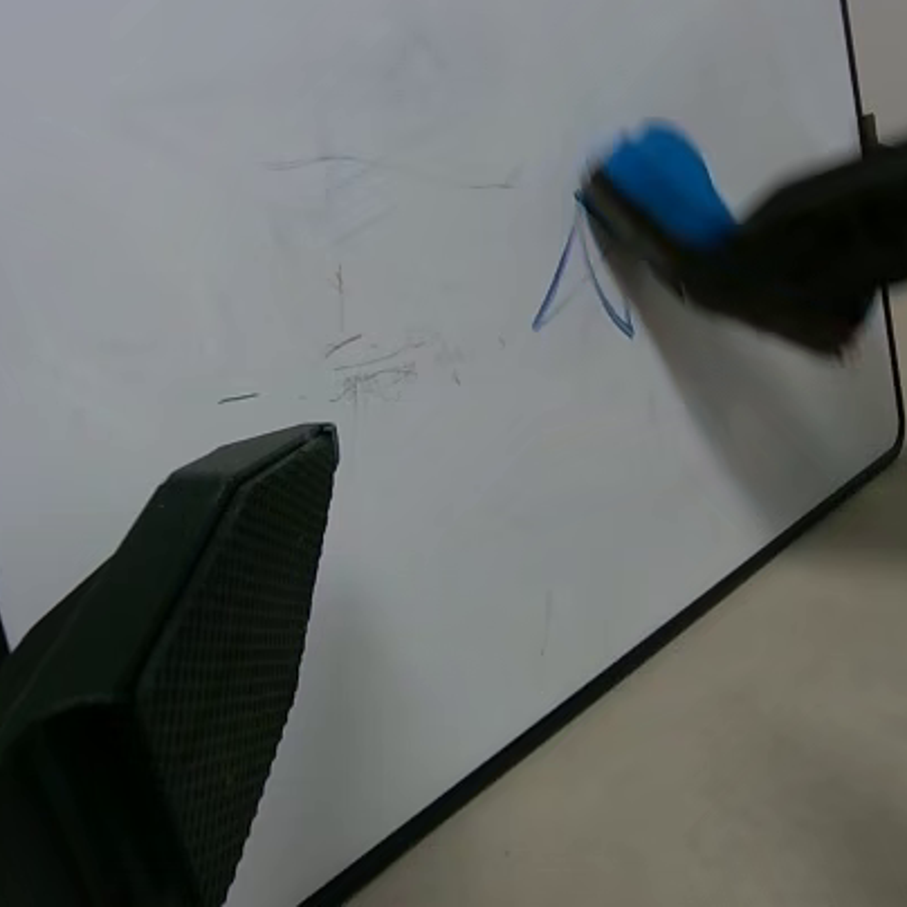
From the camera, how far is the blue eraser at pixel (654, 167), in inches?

7.5

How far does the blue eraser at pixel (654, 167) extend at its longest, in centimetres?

3.2

